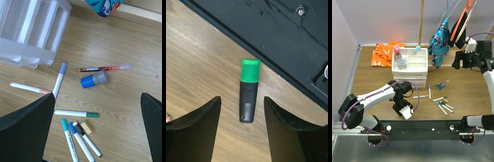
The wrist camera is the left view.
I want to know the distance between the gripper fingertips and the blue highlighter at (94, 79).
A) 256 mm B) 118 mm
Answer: A
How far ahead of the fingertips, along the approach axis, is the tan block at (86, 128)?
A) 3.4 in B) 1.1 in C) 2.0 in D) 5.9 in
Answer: A
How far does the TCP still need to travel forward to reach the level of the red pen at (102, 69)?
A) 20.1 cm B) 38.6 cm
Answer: A
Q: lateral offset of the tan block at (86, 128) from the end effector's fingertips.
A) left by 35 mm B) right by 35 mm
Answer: A
